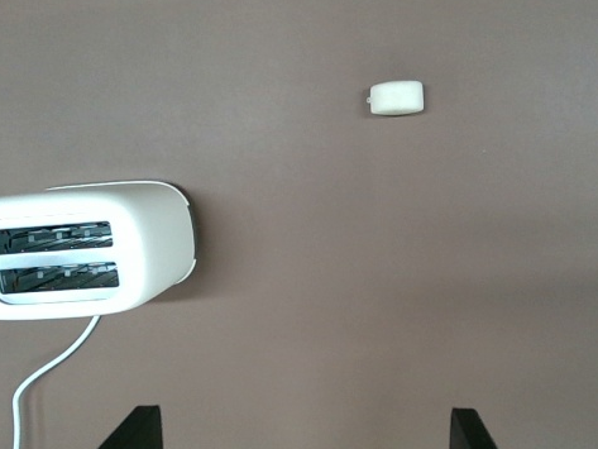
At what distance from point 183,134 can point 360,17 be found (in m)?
0.26

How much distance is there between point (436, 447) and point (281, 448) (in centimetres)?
21.9

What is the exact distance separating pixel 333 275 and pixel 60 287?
0.32 meters

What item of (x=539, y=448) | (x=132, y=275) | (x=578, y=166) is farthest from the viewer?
(x=539, y=448)

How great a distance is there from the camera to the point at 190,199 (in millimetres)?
651

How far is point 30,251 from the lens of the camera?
534mm

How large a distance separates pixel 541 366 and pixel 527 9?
45.3 centimetres

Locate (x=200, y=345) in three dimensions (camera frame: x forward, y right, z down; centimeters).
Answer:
(67.5, -13.4, 16.7)

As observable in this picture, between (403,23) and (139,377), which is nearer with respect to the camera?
(403,23)

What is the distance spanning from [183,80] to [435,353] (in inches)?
18.92

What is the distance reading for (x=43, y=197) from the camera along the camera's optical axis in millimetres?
519

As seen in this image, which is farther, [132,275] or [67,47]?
[67,47]

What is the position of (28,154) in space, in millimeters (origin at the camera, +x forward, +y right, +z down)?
(668, -351, -90)

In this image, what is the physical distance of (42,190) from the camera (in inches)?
26.45

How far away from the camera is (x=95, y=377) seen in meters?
0.70

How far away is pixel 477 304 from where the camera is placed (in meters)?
0.62

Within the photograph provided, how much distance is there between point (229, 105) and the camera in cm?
63.1

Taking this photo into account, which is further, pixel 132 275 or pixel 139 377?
pixel 139 377

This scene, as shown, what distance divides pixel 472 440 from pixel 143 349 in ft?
2.07

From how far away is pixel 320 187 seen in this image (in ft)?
2.07

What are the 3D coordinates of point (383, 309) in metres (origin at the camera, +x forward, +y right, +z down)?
(0.640, 0.113, 0.113)

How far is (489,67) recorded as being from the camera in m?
0.59

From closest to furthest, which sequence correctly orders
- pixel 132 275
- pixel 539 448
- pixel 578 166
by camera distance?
pixel 132 275, pixel 578 166, pixel 539 448
